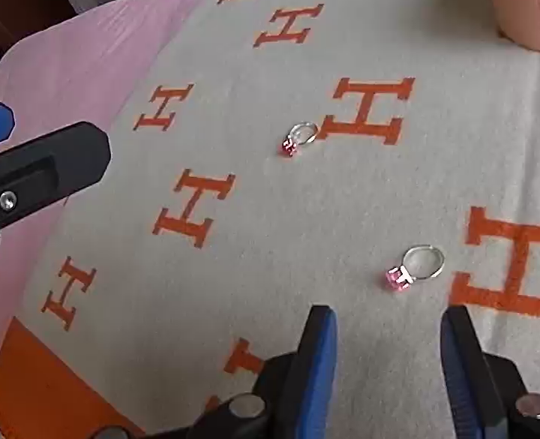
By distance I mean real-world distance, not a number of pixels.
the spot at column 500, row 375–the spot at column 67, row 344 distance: 0.255 m.
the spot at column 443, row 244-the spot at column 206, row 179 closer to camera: The spot at column 443, row 244.
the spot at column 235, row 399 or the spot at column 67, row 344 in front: The spot at column 235, row 399.
